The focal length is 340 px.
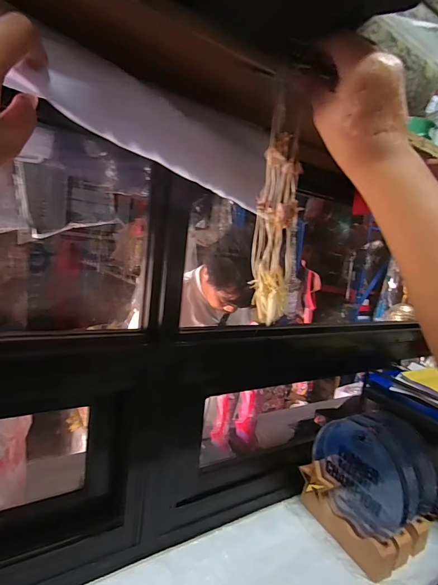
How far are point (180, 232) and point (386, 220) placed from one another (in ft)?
0.908

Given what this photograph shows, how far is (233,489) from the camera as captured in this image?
0.600 meters

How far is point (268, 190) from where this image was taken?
13.80 inches

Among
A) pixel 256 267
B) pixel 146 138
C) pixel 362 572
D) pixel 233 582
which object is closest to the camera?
pixel 146 138

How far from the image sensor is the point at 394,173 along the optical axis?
262mm

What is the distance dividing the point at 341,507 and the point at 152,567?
32.0 cm

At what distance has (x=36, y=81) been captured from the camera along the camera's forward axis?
0.251 m

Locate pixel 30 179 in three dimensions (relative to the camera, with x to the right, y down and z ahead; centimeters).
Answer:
(-25.0, -14.9, 45.4)

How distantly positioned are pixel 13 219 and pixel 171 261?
0.762 feet

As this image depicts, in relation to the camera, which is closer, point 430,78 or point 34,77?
point 34,77

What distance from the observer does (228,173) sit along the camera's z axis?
1.286ft

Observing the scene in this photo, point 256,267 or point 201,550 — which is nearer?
point 256,267

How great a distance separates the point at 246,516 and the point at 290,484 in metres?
0.107

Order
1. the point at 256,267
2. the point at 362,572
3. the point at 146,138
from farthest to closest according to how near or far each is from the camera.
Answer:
1. the point at 362,572
2. the point at 256,267
3. the point at 146,138

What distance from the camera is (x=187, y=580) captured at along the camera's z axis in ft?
1.516

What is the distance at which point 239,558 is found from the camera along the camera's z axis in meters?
0.512

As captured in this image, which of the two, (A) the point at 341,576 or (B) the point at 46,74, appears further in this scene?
(A) the point at 341,576

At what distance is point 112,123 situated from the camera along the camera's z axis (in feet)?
0.971

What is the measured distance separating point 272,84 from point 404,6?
0.112 meters

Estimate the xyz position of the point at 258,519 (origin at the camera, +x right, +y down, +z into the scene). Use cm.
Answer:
(6.9, 39.5, 59.6)

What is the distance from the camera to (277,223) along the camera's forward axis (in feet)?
1.138

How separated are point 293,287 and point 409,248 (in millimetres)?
2334

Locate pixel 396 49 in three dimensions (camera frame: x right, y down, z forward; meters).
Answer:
(0.174, -0.238, 0.336)
